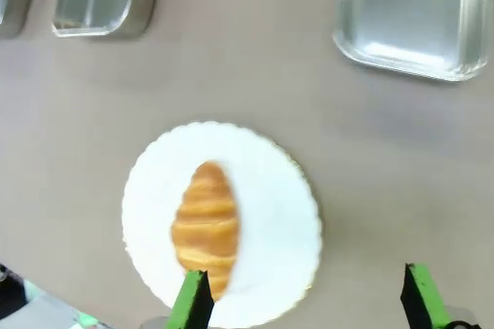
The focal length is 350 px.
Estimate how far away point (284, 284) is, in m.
0.34
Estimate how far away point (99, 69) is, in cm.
37.7
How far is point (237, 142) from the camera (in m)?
0.34
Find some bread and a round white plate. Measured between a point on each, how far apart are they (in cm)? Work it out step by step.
Bread: at (205, 228), depth ≈ 32.7 cm
Round white plate: at (274, 269), depth ≈ 34.6 cm
Difference in the image plane ≈ 7.8 cm
Depth difference = 34.6 − 32.7 = 1.9 cm
Distance = √(difference in the image plane² + depth difference²) = √(7.8² + 1.9²) = 8.0 cm
